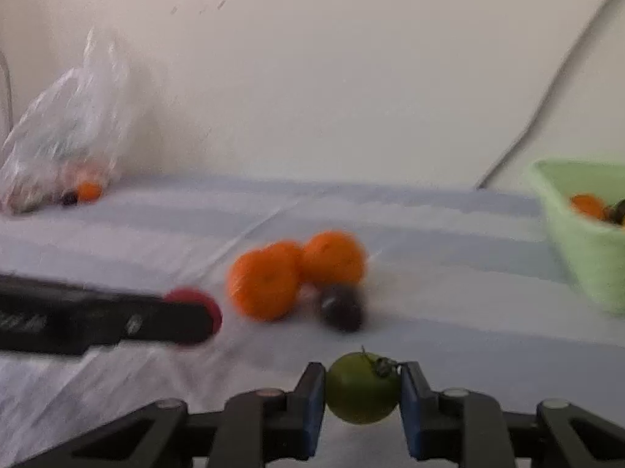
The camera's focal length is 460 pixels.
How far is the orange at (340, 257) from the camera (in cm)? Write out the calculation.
Physical size ≈ 3.7 cm
Edge pixels: (302, 259), (365, 257)
Size in the image = sqrt((365 - 302)^2 + (259 - 257)^2) = 63 px
Depth = focal length * physical size / size in the image = 460 * 3.7 / 63 = 27.0 cm
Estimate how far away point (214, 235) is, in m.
0.364
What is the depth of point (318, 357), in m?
0.211
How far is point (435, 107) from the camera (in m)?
0.435
